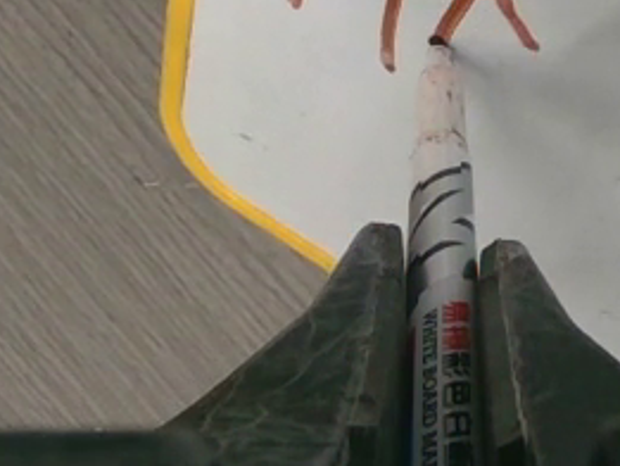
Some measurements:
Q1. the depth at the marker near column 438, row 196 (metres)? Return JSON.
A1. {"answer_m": 0.149}

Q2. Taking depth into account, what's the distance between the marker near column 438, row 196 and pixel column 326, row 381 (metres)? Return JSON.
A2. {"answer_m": 0.061}

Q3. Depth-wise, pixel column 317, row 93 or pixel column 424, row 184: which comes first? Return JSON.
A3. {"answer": "pixel column 424, row 184"}

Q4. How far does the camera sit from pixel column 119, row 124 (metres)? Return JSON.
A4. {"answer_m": 0.293}

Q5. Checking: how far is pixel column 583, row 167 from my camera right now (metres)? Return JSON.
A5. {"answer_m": 0.185}

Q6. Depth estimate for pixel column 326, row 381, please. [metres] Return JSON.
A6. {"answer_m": 0.093}

